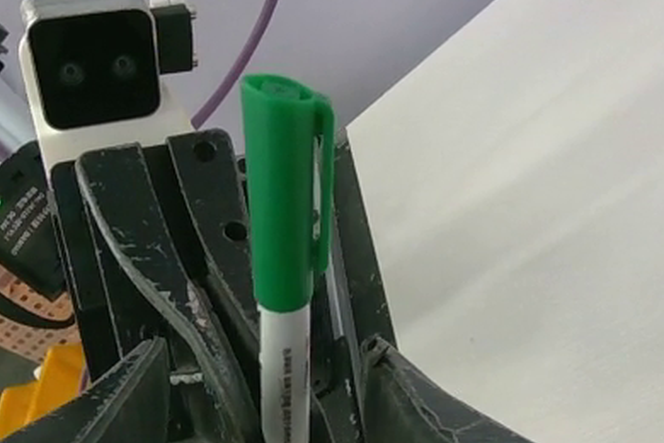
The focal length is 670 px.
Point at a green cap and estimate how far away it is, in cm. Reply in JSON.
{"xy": [285, 116], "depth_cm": 10.1}
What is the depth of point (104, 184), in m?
0.204
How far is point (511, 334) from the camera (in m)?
0.441
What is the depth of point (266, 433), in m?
0.142
